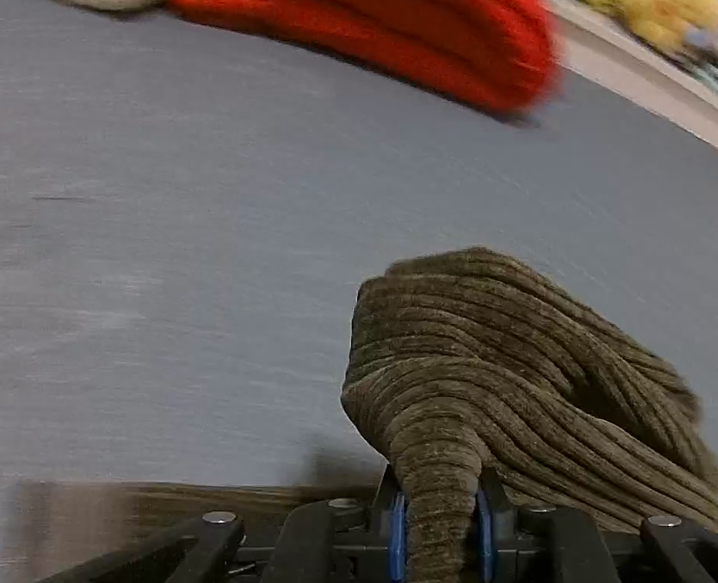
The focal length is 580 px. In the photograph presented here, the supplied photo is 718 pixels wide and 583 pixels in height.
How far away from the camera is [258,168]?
545 mm

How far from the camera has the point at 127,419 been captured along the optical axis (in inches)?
12.37

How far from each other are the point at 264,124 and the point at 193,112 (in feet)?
0.259

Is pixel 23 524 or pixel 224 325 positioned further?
pixel 224 325

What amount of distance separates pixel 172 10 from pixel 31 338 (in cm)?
64.9

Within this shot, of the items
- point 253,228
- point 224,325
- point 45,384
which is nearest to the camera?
point 45,384

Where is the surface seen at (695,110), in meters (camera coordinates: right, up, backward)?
(0.905, 0.527, -1.345)

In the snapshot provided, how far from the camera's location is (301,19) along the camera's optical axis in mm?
791

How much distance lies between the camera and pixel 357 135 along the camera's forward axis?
0.662m

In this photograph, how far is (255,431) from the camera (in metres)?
0.338

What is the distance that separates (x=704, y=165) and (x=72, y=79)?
131.3 cm

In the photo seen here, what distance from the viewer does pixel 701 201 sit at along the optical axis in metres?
0.972

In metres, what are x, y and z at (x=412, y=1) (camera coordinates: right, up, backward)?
(0.064, 0.417, -0.751)

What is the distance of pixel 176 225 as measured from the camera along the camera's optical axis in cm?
44.9

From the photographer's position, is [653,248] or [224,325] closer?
[224,325]

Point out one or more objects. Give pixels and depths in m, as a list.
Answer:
- bed (152, 195): 0.466 m

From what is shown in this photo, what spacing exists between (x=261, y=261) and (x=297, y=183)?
0.125m

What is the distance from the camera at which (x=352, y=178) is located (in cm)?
58.6
